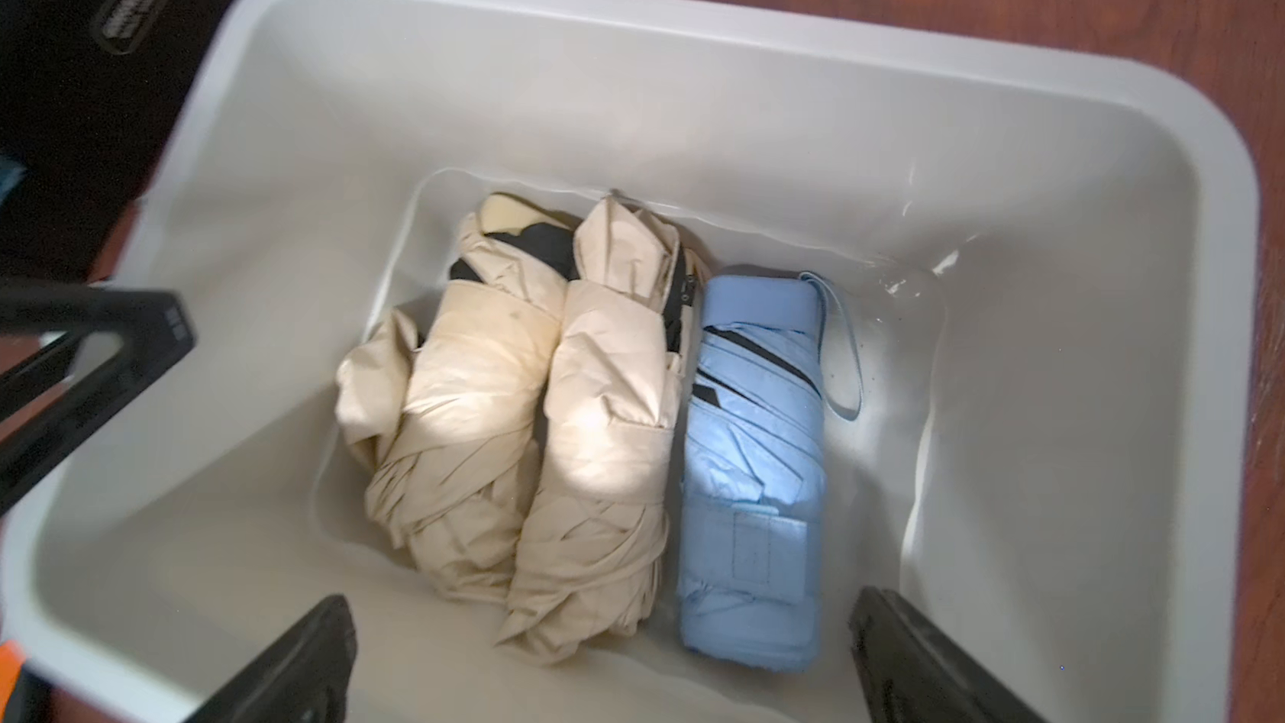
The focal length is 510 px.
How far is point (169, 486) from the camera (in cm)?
17.5
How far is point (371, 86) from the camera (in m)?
0.205
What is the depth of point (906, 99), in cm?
14.7
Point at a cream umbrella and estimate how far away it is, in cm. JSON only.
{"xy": [593, 539], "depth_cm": 20.5}
